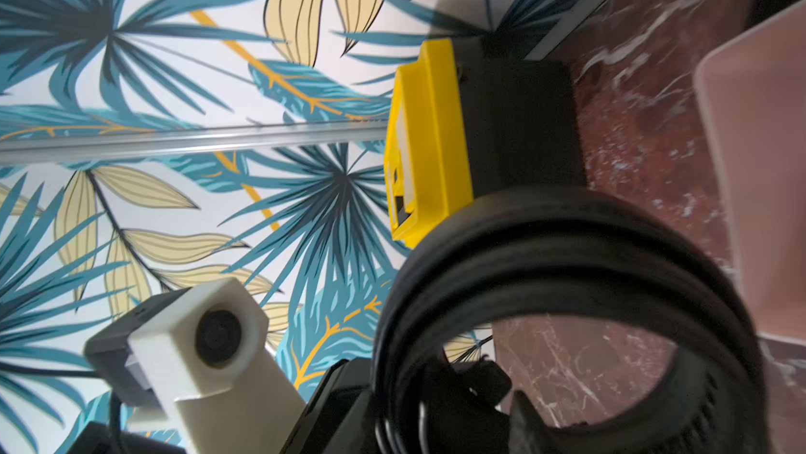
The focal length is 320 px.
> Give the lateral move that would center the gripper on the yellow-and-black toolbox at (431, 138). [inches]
left 0.4
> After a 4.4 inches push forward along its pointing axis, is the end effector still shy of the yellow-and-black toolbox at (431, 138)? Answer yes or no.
yes
